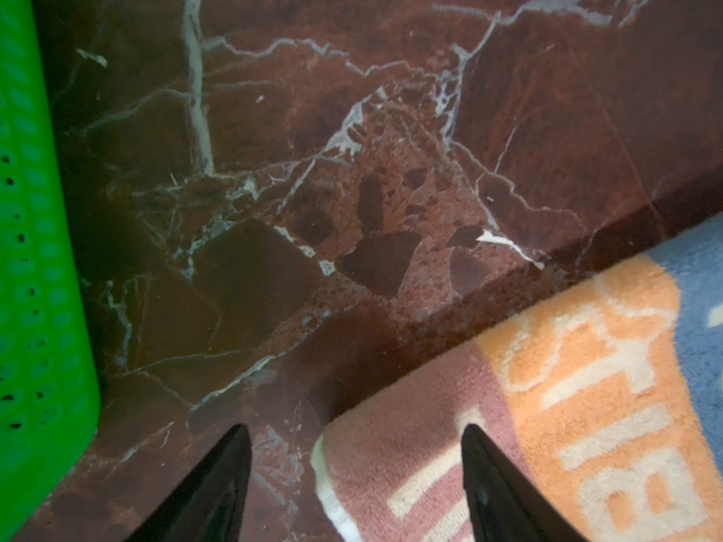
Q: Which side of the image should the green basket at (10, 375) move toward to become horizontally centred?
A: Right
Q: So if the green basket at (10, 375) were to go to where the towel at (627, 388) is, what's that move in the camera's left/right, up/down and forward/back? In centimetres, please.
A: 19.6 centimeters to the right; 1.4 centimeters down; 3.0 centimeters forward
